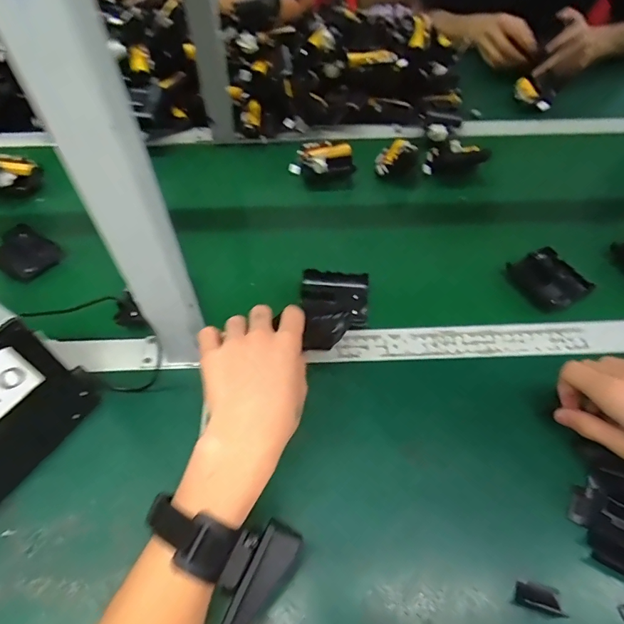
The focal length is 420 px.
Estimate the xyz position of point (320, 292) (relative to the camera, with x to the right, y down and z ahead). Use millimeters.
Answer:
(10, -23, 488)

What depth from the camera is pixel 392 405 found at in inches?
17.33

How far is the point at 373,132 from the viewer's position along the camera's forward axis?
0.73m

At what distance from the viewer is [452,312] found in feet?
2.25

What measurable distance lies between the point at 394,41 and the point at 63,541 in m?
0.82

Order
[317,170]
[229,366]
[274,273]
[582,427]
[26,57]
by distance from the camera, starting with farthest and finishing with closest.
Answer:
[317,170] → [274,273] → [582,427] → [229,366] → [26,57]

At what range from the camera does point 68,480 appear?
373mm

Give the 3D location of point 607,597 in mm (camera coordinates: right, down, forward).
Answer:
(230, 222, 325)

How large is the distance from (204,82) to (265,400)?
21.21 inches

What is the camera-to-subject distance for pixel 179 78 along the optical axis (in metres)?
0.71

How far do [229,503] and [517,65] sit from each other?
2.980 ft

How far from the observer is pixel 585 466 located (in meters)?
0.37

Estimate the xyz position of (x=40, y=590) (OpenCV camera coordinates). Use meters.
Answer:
(-0.211, 0.217, 0.325)

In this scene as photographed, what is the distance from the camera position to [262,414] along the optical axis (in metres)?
0.32

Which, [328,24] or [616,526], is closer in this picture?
[616,526]

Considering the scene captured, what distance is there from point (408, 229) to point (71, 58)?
0.51 metres

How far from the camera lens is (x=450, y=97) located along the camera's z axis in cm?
73.1

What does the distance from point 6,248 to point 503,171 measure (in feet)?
2.98

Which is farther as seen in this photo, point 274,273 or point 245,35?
point 245,35

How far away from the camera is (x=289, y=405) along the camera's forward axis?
0.33 meters

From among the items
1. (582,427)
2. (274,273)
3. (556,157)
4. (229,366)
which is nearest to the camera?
(229,366)

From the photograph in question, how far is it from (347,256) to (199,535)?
56.1 cm

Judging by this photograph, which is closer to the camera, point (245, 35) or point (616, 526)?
point (616, 526)
